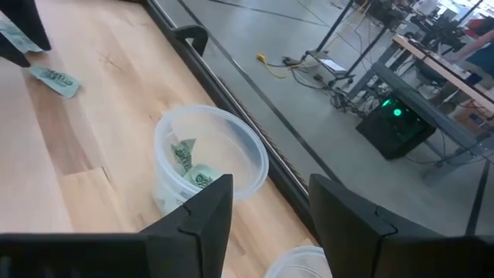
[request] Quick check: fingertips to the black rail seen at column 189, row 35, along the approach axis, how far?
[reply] ~41.1 cm.
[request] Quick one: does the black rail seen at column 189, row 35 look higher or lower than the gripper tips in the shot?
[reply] Higher.
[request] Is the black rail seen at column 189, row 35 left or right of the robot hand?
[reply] Left.
